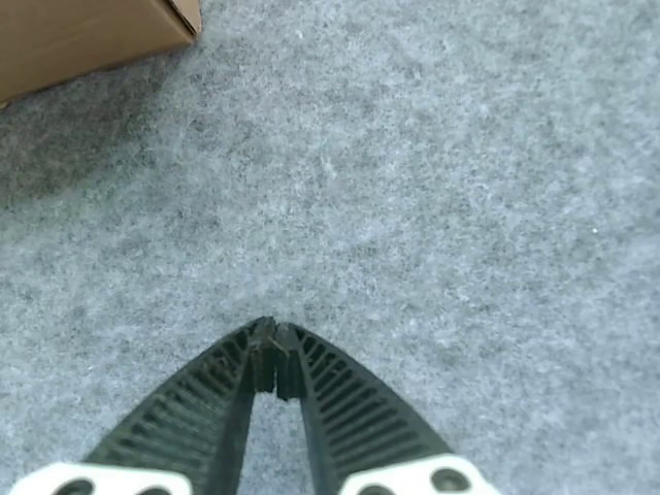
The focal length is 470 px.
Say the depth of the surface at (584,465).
The camera is 118 mm from the surface at (584,465).

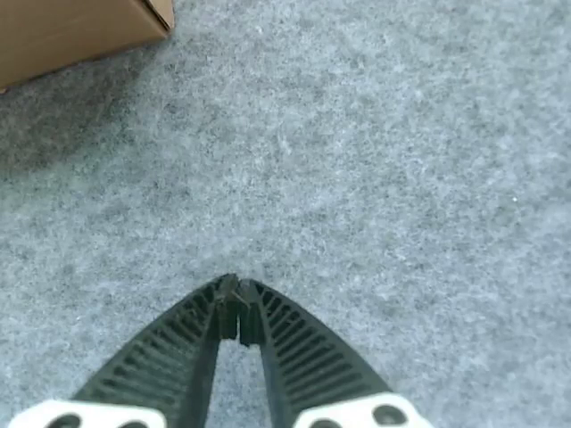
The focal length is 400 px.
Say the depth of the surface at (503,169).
The camera is 126 mm from the surface at (503,169).

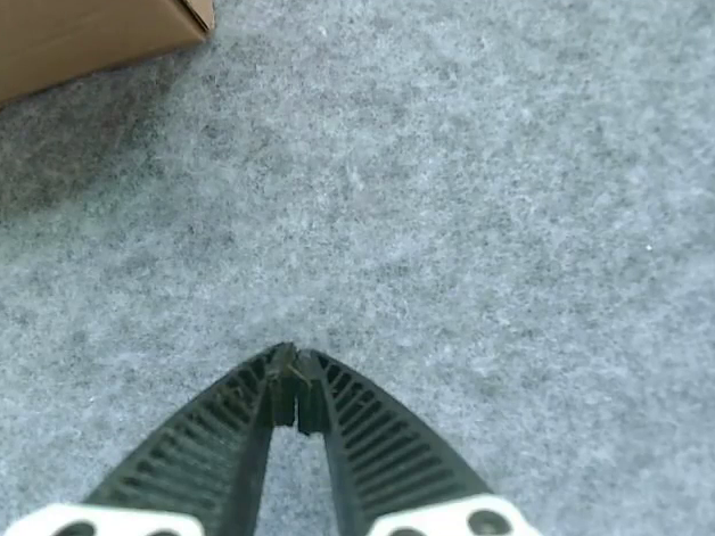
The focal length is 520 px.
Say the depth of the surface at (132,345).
The camera is 149 mm from the surface at (132,345).

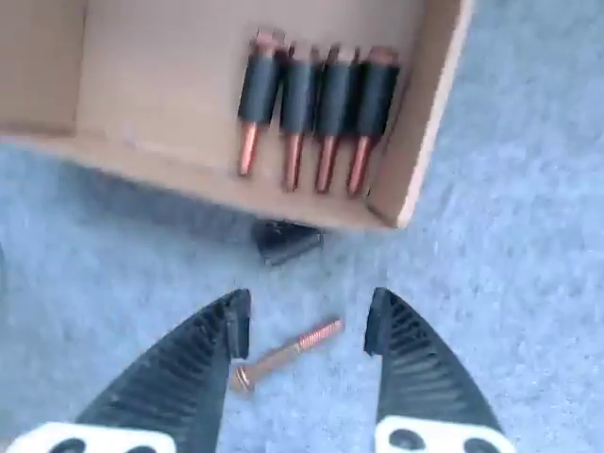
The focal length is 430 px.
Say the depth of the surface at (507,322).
The camera is 247 mm from the surface at (507,322).

